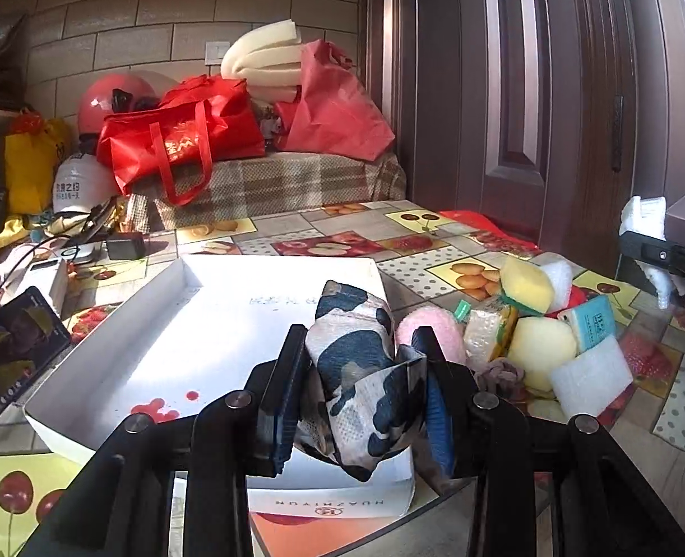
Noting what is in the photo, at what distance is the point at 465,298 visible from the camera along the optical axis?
411mm

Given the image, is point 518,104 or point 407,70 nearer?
point 518,104

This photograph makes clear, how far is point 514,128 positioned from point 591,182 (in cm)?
35.9

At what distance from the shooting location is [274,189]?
83.1cm

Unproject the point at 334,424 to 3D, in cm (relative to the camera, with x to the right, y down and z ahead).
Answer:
(-0.2, 3.9, 8.7)

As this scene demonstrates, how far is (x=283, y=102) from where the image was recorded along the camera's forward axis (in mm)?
892

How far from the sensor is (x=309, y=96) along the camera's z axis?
30.61 inches

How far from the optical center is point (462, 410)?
3.03 inches

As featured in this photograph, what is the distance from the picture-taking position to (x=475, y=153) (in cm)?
94.5

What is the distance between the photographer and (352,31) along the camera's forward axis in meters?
1.060

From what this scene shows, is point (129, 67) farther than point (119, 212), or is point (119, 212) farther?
point (129, 67)

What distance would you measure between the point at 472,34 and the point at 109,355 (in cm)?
115.7

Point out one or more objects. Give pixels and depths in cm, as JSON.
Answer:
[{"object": "dark door", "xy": [532, 54], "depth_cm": 66.1}, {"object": "pink helmet", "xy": [112, 103], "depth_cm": 65.1}, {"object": "teal packet", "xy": [596, 321], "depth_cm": 26.3}, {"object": "white box", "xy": [218, 335], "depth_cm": 32.3}]

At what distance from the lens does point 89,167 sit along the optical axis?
2.254ft

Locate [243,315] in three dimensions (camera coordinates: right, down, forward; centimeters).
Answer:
(-10.7, 4.1, 36.2)

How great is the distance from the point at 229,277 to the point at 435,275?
0.909ft

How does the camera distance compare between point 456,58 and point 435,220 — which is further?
point 456,58

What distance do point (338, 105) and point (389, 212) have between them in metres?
0.326
